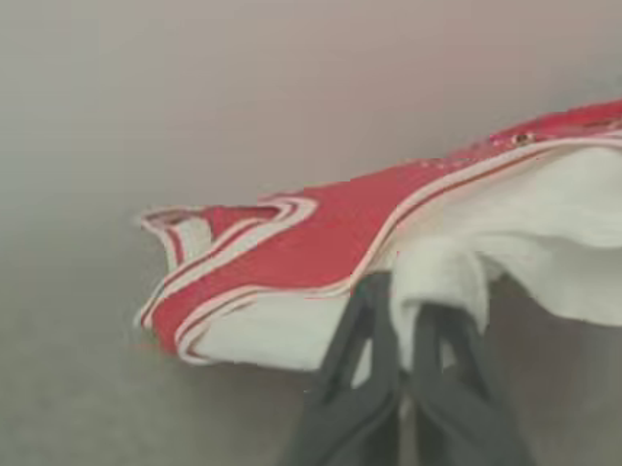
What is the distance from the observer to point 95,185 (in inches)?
19.32

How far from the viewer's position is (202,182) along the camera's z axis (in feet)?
1.663

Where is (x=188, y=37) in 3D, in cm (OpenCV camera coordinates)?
(-7.0, -11.7, 44.4)

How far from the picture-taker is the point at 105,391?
266mm

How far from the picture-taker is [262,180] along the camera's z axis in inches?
20.38

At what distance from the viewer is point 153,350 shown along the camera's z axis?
0.278m

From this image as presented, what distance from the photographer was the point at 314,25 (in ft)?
1.496

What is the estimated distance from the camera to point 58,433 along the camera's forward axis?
254mm

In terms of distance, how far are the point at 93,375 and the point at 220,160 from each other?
9.78 inches

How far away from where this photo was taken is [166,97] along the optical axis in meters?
0.464

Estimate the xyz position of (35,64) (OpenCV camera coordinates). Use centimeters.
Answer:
(-15.2, -9.6, 43.6)

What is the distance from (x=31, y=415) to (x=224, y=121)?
0.858 feet

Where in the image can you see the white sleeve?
(595, 241)
